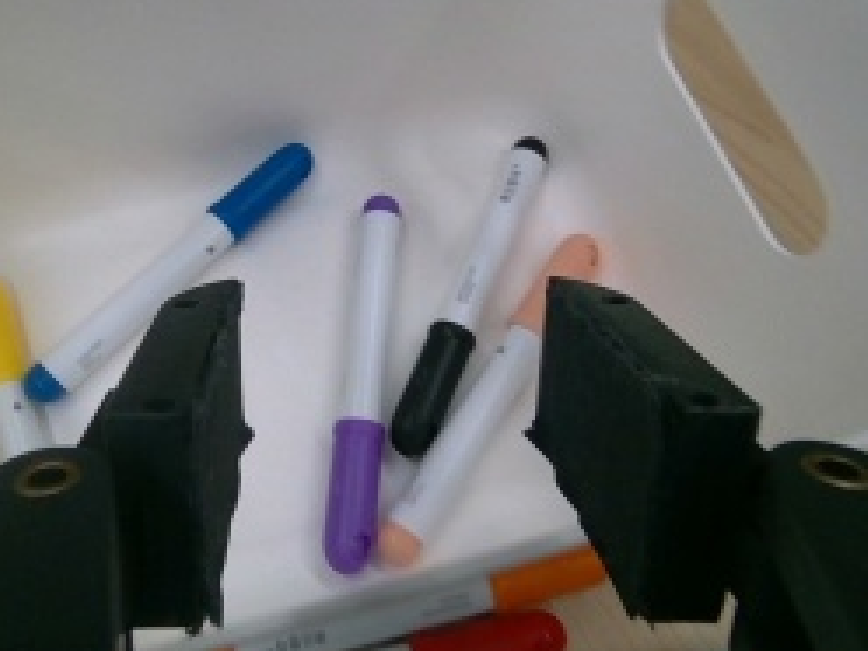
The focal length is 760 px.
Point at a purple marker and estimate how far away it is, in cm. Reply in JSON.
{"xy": [365, 372], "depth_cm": 26.3}
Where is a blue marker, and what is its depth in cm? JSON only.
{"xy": [166, 267], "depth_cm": 27.6}
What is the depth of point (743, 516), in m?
0.074
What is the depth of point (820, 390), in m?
0.183
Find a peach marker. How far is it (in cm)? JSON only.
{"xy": [481, 404], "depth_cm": 25.4}
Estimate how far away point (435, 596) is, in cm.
23.0
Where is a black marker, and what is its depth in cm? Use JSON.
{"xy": [470, 292], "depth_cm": 26.9}
